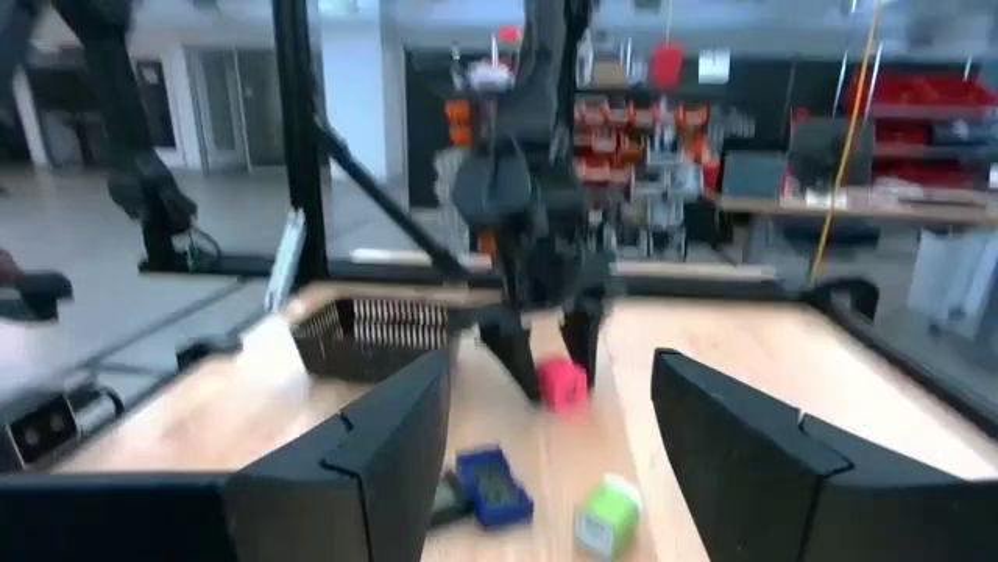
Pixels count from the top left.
Relative to the camera, the green block seen at (608, 514) sits at a depth of 294 millimeters.
To fit around the pink block seen at (559, 373), the fingers should spread 40 millimeters.
Measured point to point, the pink block seen at (559, 373) and the green block seen at (608, 514) are 163 millimeters apart.
